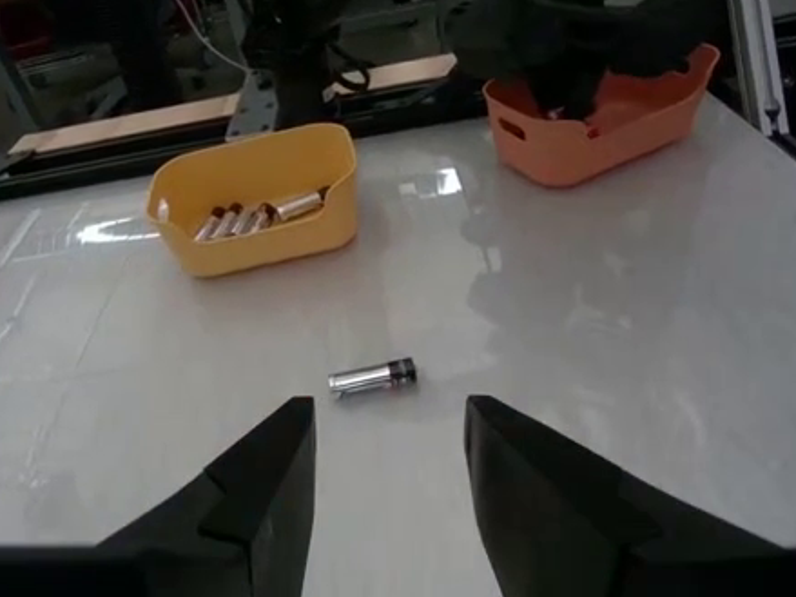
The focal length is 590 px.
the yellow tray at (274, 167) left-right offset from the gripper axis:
left 6 centimetres
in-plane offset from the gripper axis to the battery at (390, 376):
right 2 centimetres and down 8 centimetres
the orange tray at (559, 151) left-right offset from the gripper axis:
right 15 centimetres
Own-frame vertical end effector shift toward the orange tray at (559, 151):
up
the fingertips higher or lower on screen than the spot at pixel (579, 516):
higher
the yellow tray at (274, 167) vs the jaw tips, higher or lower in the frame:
higher
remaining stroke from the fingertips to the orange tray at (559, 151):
33 centimetres
